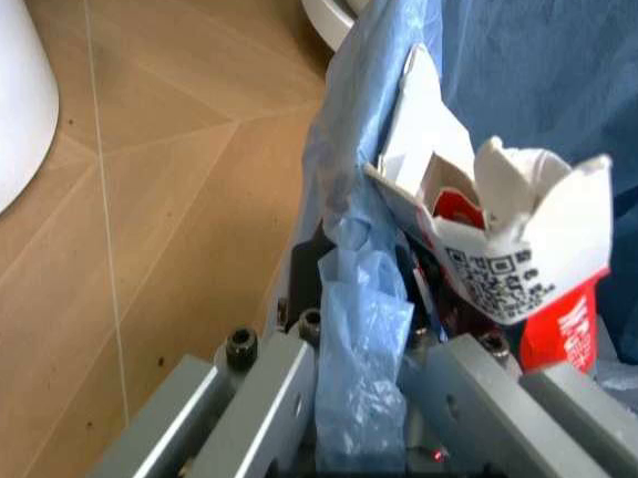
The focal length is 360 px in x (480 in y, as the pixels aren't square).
Q1. please estimate depth for point [140, 225]
Give it in cm. A rough figure will do.
A1. 47

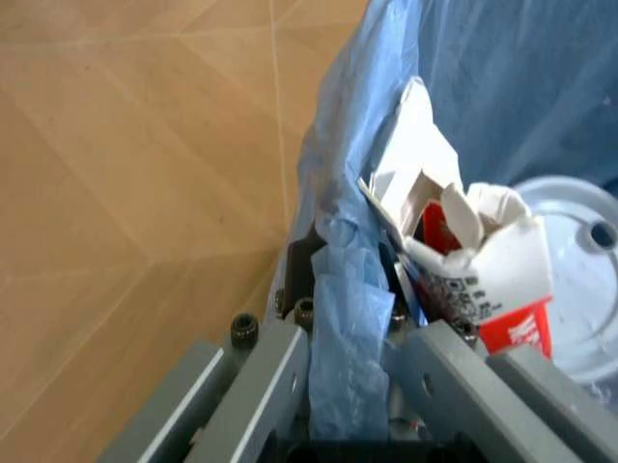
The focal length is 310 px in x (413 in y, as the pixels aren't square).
Q2. please estimate depth for the red-and-white carton near [483, 280]
Give it in cm. A rough figure will do.
A2. 10

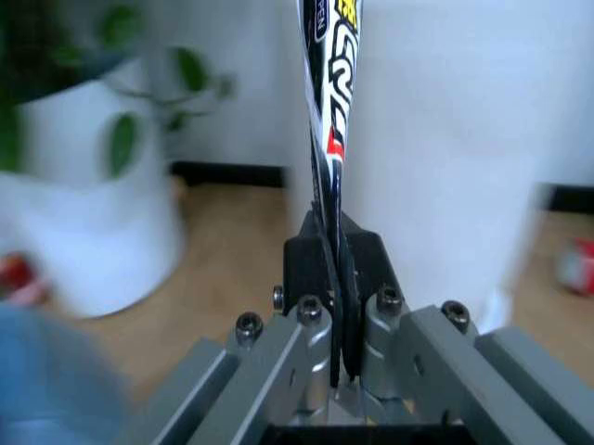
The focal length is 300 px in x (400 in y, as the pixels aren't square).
Q3. please estimate depth for point [211, 145]
Give it in cm. A rough figure will do.
A3. 109

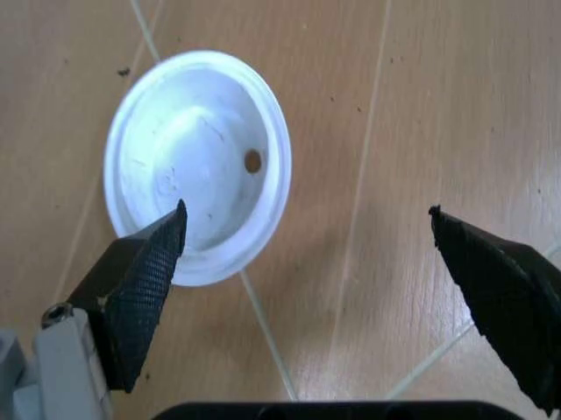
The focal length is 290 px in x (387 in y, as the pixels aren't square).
Q4. please estimate depth for point [354, 129]
Give it in cm. A rough figure will do.
A4. 18

